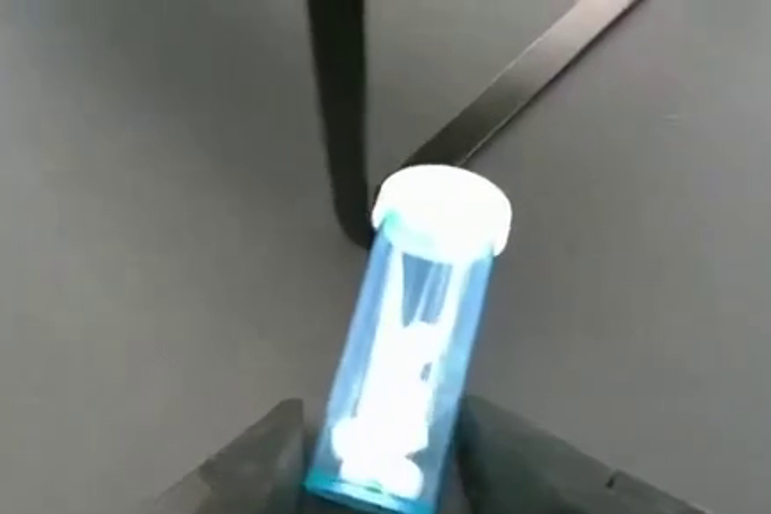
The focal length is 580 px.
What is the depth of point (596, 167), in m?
0.139
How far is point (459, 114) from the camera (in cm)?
15.2
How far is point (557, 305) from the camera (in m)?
0.125
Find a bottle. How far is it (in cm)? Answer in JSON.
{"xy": [440, 213], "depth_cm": 10.4}
